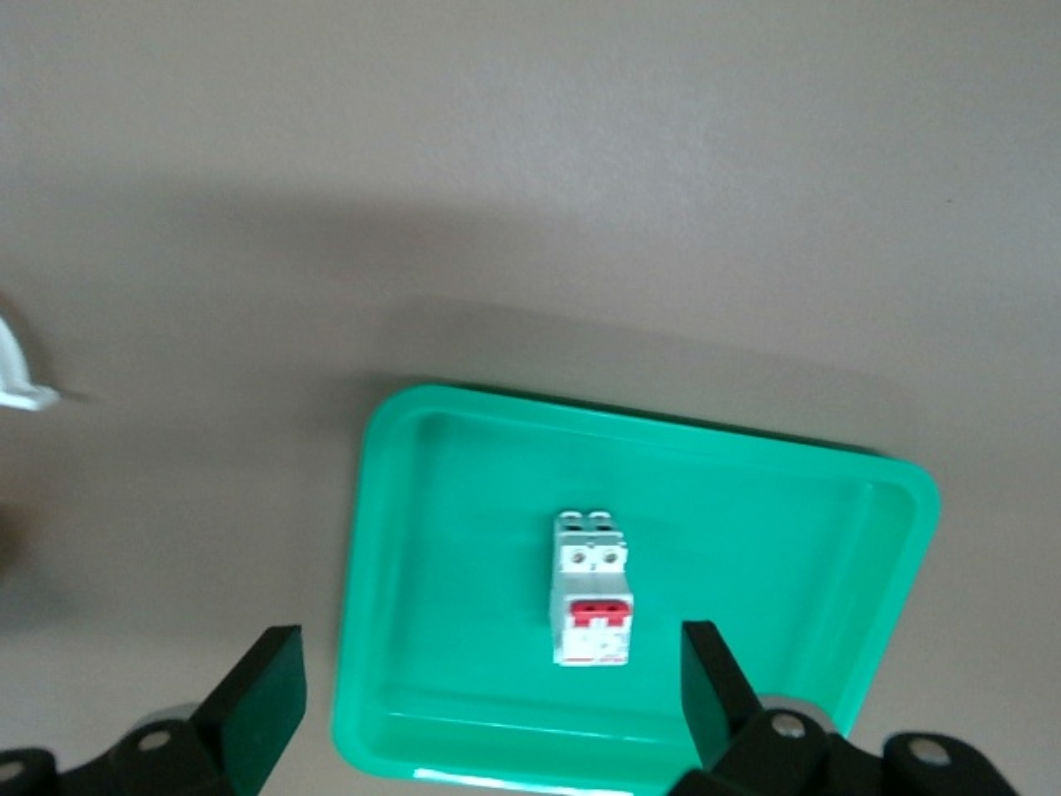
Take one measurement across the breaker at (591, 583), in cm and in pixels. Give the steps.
Real size: about 8.4 cm
Endpoints: (591, 513), (591, 665)
Size in pixels = 665 - 513 = 152 px
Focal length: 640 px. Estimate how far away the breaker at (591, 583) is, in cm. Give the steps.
Depth = focal length * real size / size in pixels = 640 * 8.4 / 152 = 35.4 cm
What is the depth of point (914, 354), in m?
0.366
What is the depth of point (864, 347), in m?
0.363
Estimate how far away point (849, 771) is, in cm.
9.9
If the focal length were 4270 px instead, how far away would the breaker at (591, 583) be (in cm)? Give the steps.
Depth = focal length * real size / size in pixels = 4270 * 8.4 / 152 = 236.0 cm
